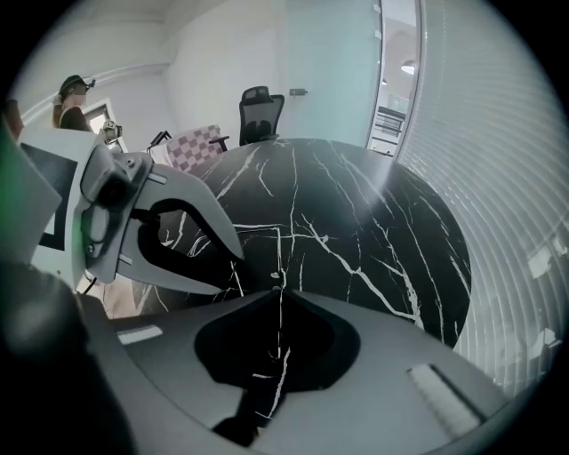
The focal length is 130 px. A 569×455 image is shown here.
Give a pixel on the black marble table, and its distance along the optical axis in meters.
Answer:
[356, 203], 0.236 meters

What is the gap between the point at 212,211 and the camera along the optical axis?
0.105m

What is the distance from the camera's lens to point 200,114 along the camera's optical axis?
5.016 ft

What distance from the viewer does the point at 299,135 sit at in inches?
57.50

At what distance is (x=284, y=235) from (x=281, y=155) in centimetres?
33.7

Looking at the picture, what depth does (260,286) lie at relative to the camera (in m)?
0.146

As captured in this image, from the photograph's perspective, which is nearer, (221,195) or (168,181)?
(168,181)

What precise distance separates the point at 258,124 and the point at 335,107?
0.871m

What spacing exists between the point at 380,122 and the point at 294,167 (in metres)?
1.876

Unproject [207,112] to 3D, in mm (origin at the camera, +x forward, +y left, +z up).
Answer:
(1498, 1153, 1683)

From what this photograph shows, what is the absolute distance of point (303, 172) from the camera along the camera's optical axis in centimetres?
32.5

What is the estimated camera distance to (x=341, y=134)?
1.338m

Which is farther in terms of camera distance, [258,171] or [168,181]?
[258,171]

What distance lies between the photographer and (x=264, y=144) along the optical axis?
1.759 ft

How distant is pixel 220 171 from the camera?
1.194 ft

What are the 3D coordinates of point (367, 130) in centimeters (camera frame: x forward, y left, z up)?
(121.7, -96.4, 109.2)

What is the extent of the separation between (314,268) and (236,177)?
0.295m

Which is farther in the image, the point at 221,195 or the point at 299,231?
the point at 221,195
